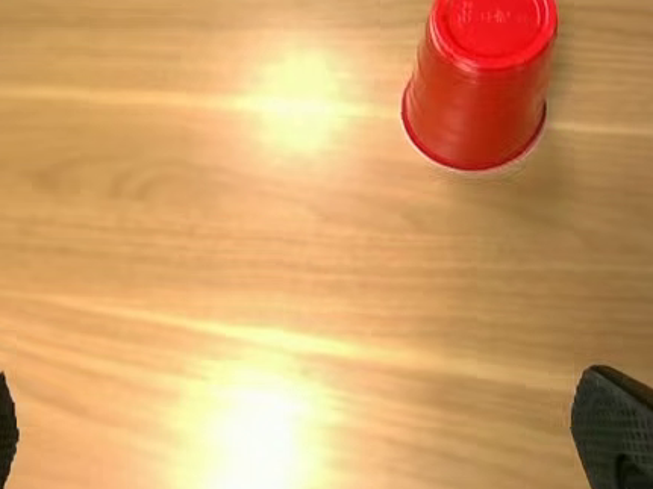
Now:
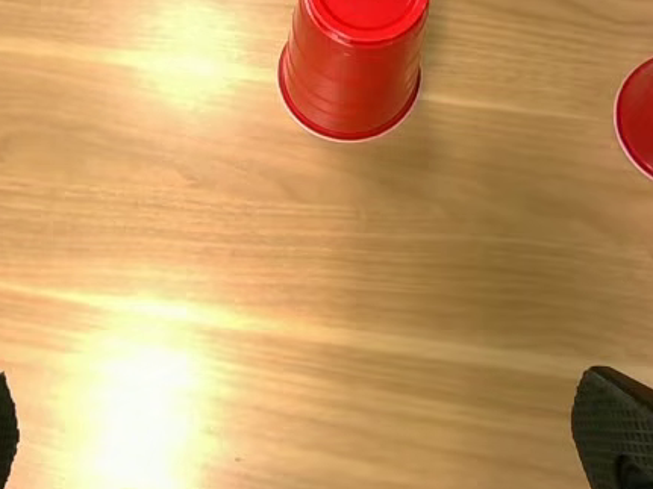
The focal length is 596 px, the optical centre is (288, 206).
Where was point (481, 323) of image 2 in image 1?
[627, 357]
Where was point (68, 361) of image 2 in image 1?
[206, 388]
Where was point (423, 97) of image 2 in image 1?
[550, 126]
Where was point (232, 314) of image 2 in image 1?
[362, 345]
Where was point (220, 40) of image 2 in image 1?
[343, 82]
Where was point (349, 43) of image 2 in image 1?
[476, 71]
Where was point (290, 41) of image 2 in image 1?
[414, 76]
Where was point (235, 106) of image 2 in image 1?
[360, 144]
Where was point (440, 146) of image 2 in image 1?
[570, 174]
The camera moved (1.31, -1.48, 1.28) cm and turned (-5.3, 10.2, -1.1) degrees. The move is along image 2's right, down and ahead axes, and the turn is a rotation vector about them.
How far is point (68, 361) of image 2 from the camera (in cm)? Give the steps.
In image 1: (206, 388)
Lens distortion: small
Without the rotation = (206, 388) rotated by (5.3, -10.2, 1.1) degrees = (94, 333)
Shift in y = 333 − 361 = -28 px
Pixels from centre = 333 − 206 = 127 px
Depth = (focal length × move down − pixels from centre × move ahead) ÷ shift = (596 × (-1.48) − 127 × 1.28) ÷ (-28) = (-882.08 − 162.56) ÷ (-28) = -1044.64 ÷ (-28) = 37.3 cm
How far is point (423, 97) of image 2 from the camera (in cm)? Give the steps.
In image 1: (550, 126)
Lens distortion: small
Without the rotation = (550, 126) rotated by (5.3, -10.2, 1.1) degrees = (436, 79)
Shift in y = 79 − 97 = -18 px
Pixels from centre = 79 − 206 = -127 px
Depth = (focal length × move down − pixels from centre × move ahead) ÷ shift = (596 × (-1.48) − (-127) × 1.28) ÷ (-18) = (-882.08 − (-162.56)) ÷ (-18) = -719.52 ÷ (-18) = 40.0 cm
